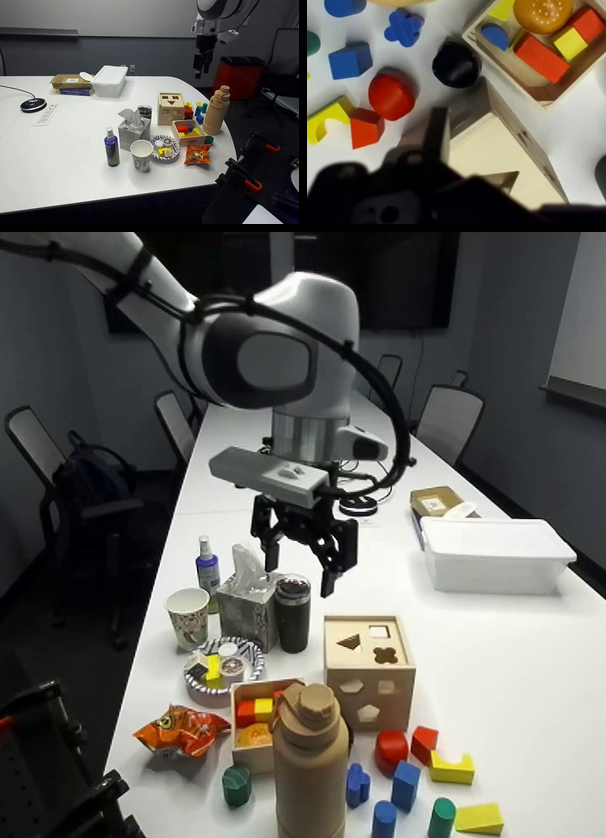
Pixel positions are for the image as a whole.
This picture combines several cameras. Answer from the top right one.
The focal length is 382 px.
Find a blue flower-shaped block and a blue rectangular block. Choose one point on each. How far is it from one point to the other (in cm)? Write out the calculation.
Blue flower-shaped block: at (405, 28), depth ≈ 43.3 cm
Blue rectangular block: at (350, 61), depth ≈ 41.9 cm
Offset across the image ≈ 6.9 cm
Depth offset = 43.3 − 41.9 = 1.4 cm
Distance = √(offset across the image² + depth offset²) = √(6.9² + 1.4²) = 7.0 cm
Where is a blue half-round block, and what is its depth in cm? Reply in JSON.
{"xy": [495, 37], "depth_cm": 44.2}
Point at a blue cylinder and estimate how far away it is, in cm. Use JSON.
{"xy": [345, 3], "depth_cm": 40.3}
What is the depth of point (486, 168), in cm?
37.3
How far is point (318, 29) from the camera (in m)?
0.469
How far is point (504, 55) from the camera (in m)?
0.467
